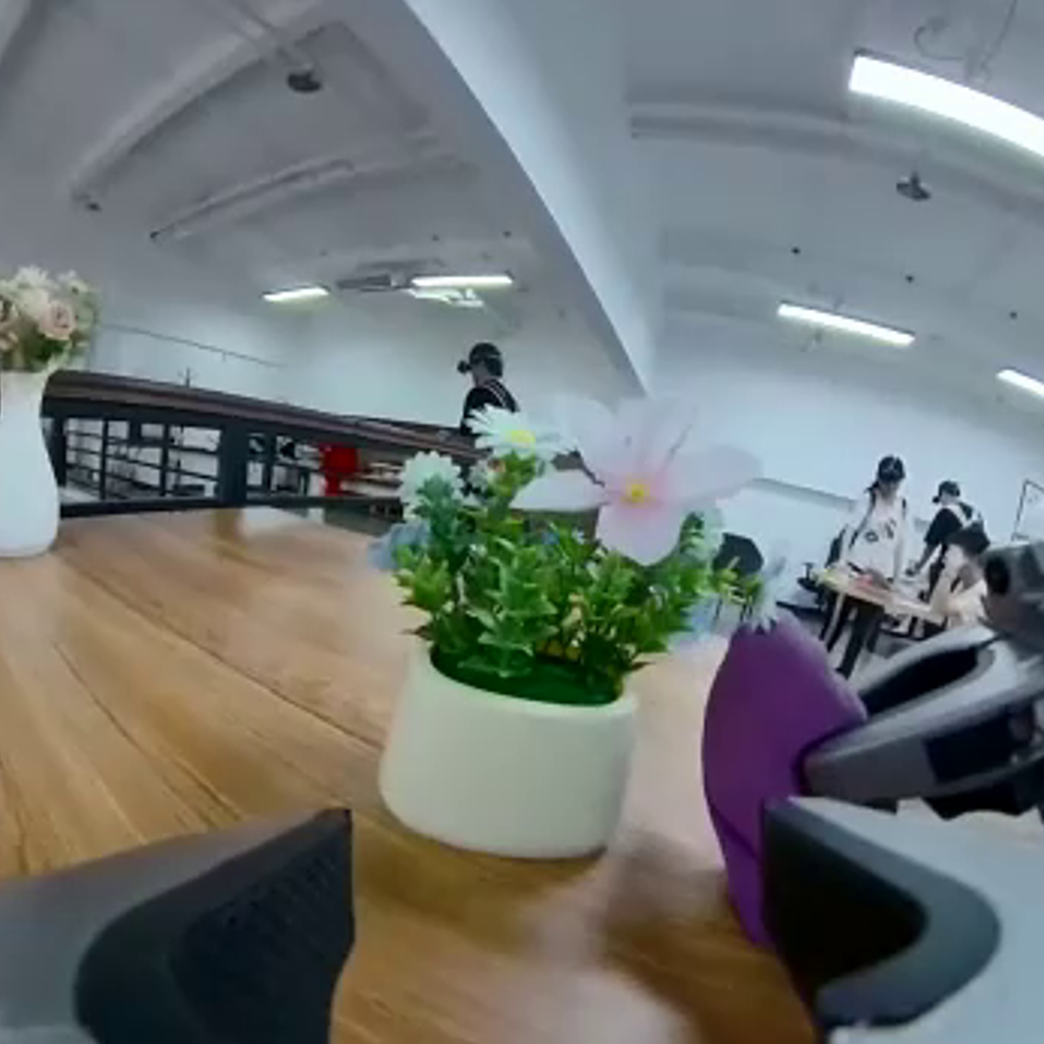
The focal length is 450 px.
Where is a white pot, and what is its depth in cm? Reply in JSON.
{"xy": [479, 768], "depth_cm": 18.0}
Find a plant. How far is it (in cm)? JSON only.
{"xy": [546, 603], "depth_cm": 17.7}
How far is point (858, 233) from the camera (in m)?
2.599
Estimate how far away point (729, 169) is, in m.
2.415
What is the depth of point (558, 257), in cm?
212.8
